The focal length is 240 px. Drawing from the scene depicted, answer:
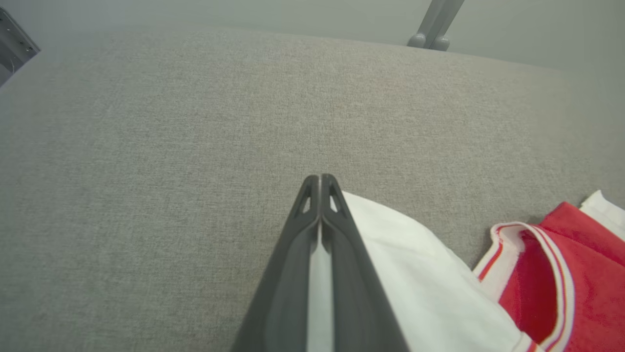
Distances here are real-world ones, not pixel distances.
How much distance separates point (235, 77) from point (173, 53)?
0.080 meters

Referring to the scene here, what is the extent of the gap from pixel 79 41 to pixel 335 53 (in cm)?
29.2

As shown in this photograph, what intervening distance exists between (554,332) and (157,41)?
0.410 m

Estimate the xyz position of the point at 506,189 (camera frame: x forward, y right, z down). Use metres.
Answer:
(0.195, 0.163, 0.018)

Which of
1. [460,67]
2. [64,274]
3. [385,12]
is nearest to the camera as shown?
[64,274]

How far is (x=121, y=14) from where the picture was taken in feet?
1.654

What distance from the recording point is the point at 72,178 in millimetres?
166

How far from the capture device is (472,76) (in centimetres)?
28.3

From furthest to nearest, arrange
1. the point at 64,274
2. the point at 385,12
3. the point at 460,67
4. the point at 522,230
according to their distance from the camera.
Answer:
the point at 385,12 > the point at 460,67 > the point at 522,230 > the point at 64,274

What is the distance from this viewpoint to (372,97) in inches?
9.31

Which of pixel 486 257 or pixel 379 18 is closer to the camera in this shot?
pixel 486 257

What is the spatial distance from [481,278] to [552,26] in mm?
747

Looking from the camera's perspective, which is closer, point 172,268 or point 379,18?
point 172,268

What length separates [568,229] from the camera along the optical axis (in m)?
0.155

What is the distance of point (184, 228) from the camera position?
0.507 feet

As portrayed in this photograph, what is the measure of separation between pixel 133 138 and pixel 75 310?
12.1 centimetres

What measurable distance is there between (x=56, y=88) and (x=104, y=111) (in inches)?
2.72

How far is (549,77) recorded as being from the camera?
30.7cm

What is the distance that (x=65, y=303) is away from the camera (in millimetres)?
128

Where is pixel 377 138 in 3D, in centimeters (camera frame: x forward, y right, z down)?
(20.8, 5.8, -2.7)

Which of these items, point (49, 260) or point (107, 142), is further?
point (107, 142)

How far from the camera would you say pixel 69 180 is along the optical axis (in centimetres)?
16.5

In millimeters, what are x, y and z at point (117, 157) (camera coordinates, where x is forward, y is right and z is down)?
(176, -147, -8)
